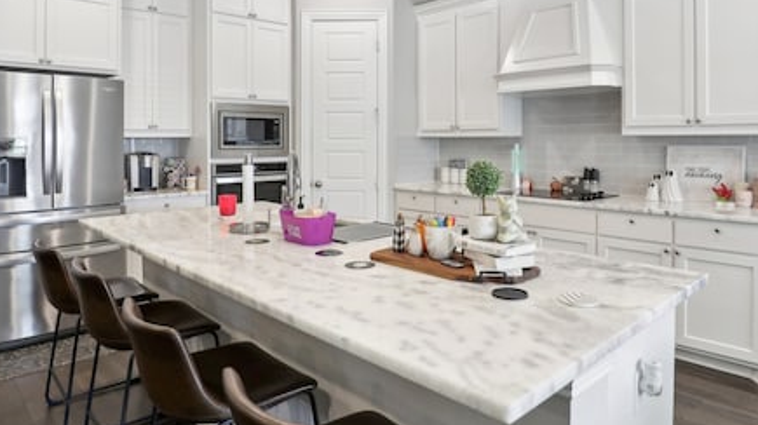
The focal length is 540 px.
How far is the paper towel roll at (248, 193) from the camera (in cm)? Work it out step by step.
Endpoints: (248, 155), (248, 222)
Real size ≈ 31.8 cm
Apparent size = 222 - 155 = 67 px
Distance from the camera = focal length * real size / apparent size = 540 * 31.8 / 67 = 256.3 cm
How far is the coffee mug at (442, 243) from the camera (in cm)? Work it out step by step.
Endpoints: (440, 226), (440, 260)
Real size ≈ 11.2 cm
Apparent size = 260 - 226 = 34 px
Distance from the camera = focal length * real size / apparent size = 540 * 11.2 / 34 = 177.9 cm
